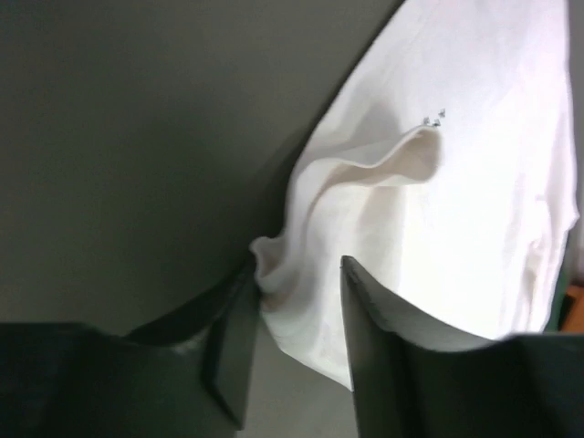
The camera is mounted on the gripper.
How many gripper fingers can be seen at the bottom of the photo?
Two

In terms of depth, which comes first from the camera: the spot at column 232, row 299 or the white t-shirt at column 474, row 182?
The spot at column 232, row 299.

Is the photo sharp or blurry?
It's rather soft and blurry, with little fine detail.

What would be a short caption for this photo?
Gripper over crumpled white fabric

